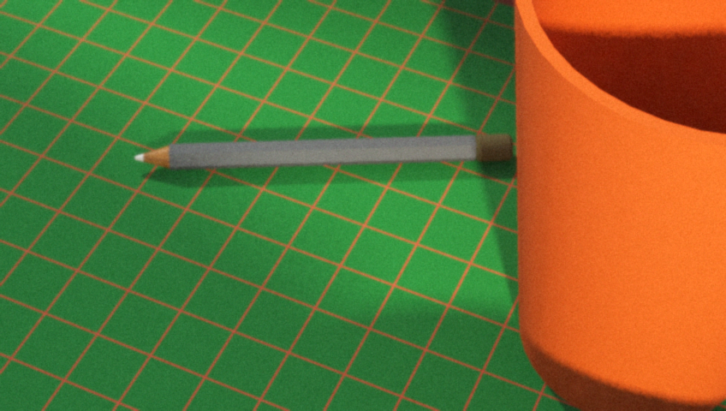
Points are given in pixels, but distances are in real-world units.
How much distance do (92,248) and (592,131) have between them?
0.529 feet

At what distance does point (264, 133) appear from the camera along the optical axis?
0.403 metres

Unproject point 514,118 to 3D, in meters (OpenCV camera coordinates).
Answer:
(0.044, -0.025, 0.409)

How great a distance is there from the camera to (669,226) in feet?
0.892

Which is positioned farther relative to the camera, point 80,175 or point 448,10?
point 448,10

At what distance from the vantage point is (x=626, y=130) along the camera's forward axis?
0.256 m

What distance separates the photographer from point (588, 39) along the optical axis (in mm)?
323

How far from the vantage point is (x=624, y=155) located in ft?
0.858

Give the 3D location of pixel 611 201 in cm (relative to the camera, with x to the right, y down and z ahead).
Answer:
(4.9, -0.1, 27.4)

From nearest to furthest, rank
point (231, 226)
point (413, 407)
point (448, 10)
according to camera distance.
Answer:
point (413, 407) < point (231, 226) < point (448, 10)

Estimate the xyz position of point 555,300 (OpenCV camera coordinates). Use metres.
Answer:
(0.043, 0.022, 0.317)

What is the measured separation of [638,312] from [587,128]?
54mm

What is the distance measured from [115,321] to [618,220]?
0.464ft

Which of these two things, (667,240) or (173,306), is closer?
(667,240)

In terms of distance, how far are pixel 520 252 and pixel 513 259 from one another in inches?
1.71

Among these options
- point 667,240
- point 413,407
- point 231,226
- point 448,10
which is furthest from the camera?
point 448,10

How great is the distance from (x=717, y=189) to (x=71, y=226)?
0.613 ft

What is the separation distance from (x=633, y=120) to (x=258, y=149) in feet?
0.513

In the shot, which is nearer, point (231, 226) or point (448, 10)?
point (231, 226)

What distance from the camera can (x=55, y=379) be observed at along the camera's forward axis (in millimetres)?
346

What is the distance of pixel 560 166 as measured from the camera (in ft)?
0.919

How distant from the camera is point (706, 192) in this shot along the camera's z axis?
0.261 m

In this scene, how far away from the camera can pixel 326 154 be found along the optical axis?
1.278ft
